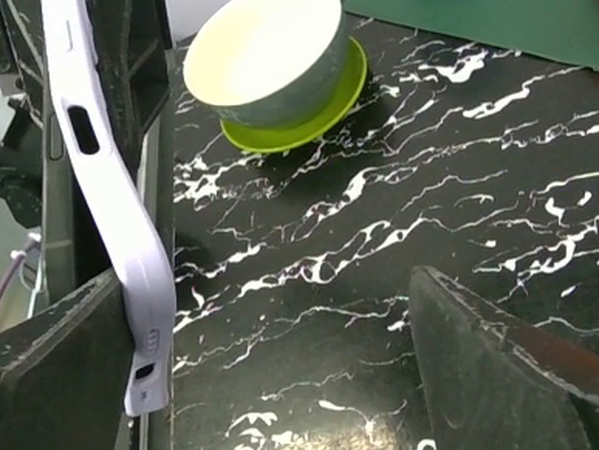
How far are the spot at (16, 226) and the spot at (406, 136) from each other? Answer in cm.
=> 43.9 cm.
The spot at (30, 398) and the spot at (338, 96): distance? Answer in cm.
=> 47.5 cm.
How far is the spot at (327, 133) from me, looking through this camera? Answer in cm.
=> 54.2 cm.
What's the z-distance of the spot at (16, 226) from the camera? Answer in cm.
=> 66.1 cm.
